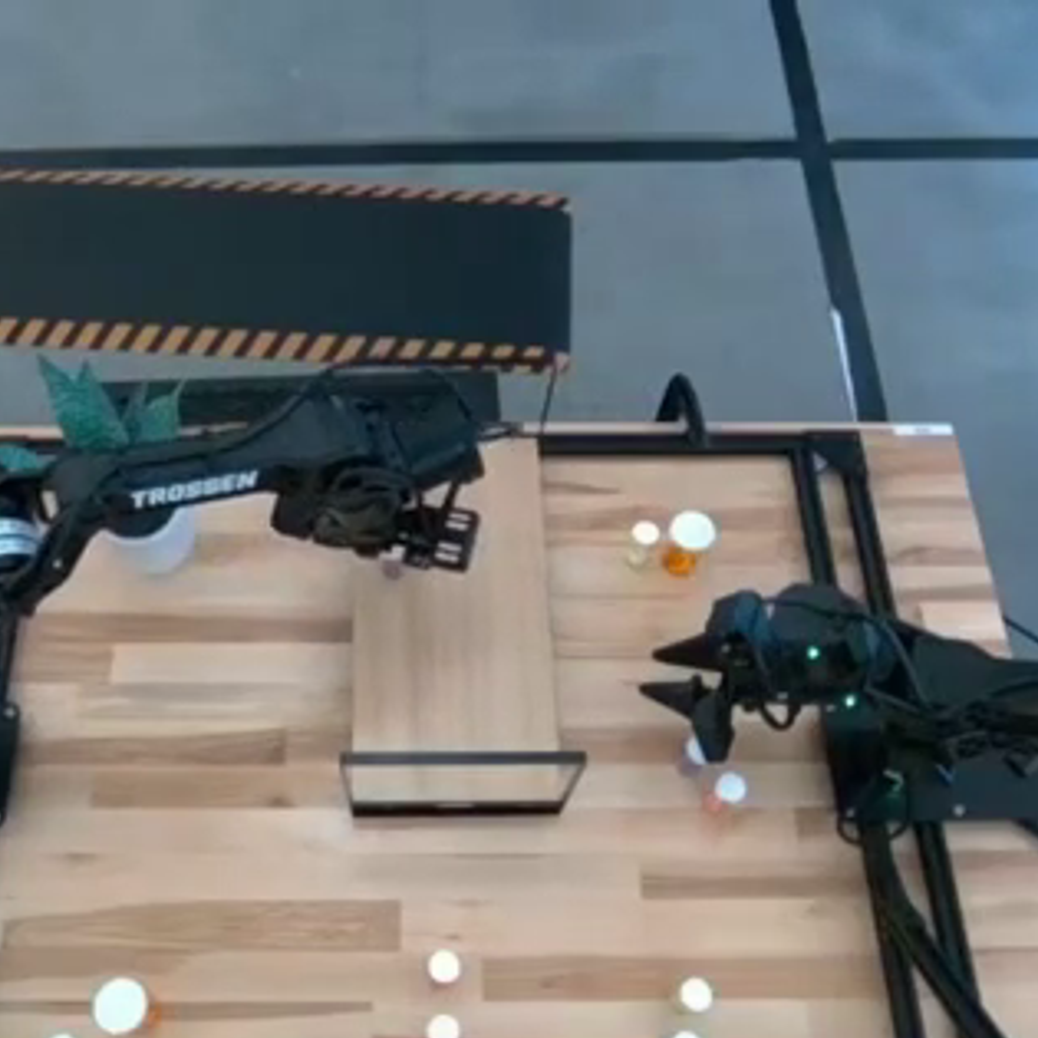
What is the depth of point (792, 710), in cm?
94.7
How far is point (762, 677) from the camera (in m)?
0.937
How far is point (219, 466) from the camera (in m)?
0.744
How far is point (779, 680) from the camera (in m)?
0.929
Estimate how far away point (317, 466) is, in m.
0.754
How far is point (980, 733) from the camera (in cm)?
87.5
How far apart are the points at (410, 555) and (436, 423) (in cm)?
17.2
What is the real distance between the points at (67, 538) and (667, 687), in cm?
56.0
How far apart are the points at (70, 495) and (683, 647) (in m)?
0.605
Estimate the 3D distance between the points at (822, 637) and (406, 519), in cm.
36.5
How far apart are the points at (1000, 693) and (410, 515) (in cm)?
50.2
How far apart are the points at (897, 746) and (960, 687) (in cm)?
9.3
